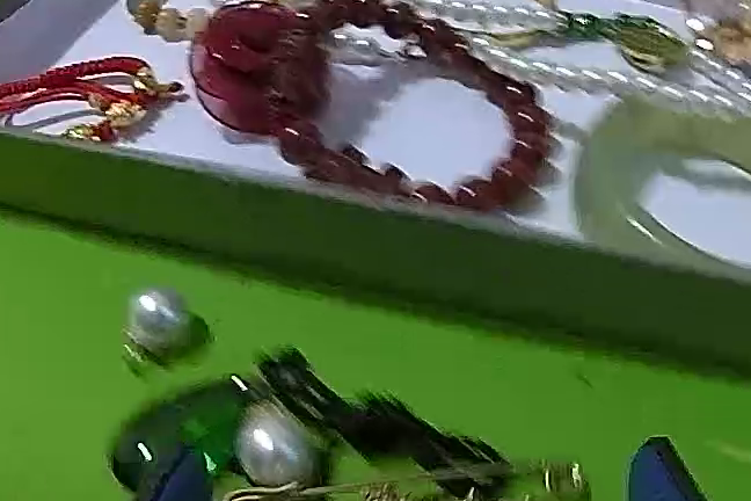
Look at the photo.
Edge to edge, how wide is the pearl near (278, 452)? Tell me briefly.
15 mm
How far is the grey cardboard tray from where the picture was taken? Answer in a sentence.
Its depth is about 149 mm.
